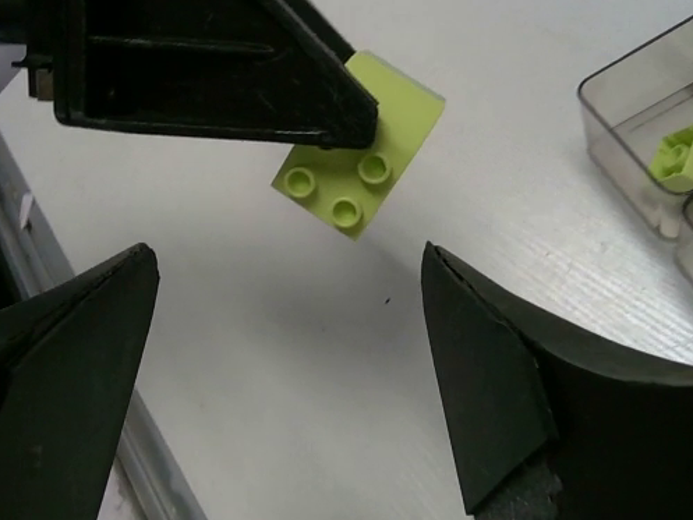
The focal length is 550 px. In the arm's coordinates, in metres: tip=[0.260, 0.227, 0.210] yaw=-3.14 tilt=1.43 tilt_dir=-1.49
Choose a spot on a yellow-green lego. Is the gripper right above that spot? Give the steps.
Yellow-green lego: pixel (340, 186)
Going straight down, the gripper lands at: (460, 387)
Error right in the picture ≈ 0.013 m, ignoring height (the point only appears left of the landing spot because of the viewpoint)
Error up in the picture ≈ 0.023 m
Picture right, in the arm's axes = (cos(yaw), sin(yaw)) = (cos(-3.14), sin(-3.14)) = (-1.000, -0.002)
Picture up, in the arm's axes = (-sin(yaw), cos(yaw)) = (0.002, -1.000)
Move = error right · picture right + error up · picture up = 0.013 · (-1.000, -0.002) + 0.023 · (0.002, -1.000) = (-0.013, -0.023) m
Goal = tip + move = (0.260, 0.227) + (-0.013, -0.023) = (0.247, 0.204) m
Length of the move = √((-0.013)² + (-0.023)²) = 0.026 m
Lined up (within 0.02 m)? 0.026 ≥ 0.02, so no
